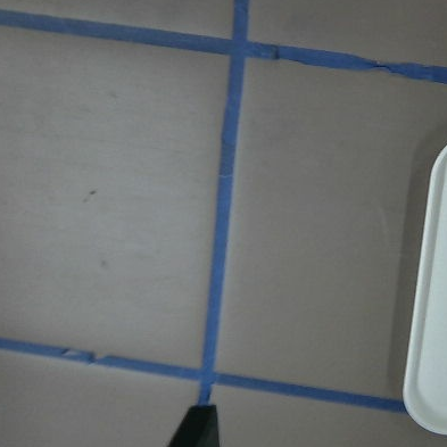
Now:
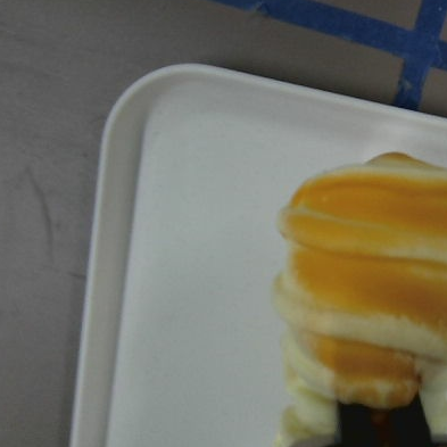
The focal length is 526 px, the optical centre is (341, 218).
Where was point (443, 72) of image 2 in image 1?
out of view
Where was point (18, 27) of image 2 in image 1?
[370, 119]
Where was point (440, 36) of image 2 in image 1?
out of view
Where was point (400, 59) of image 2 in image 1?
out of view
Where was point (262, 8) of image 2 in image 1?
out of view
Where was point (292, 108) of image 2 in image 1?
out of view
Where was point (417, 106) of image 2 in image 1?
out of view
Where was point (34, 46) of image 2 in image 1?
[379, 128]
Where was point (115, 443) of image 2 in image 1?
[430, 355]
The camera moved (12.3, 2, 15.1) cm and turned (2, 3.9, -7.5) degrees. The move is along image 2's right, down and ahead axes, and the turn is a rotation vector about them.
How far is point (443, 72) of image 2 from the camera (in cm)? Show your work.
Same point in image 1: out of view, so can't triangulate
Depth by eye ≈ 19.5 cm
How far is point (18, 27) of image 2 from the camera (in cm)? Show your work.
Same point in image 1: (370, 119)
Lens distortion: small
With the camera's turn undone = (370, 119) rotated by (-2, -3.9, 7.5) degrees = (346, 140)
Shift in x = 346 - 18 = 328 px
Pixels from centre = 346 - 341 = 5 px
Depth = (focal length × move right - pixels from centre × move ahead) / shift = (526 × 12.3 - 5 × 15.1) / 328 = (6469.8 - 75.5) / 328 = 6394.3 / 328 = 19.5 cm
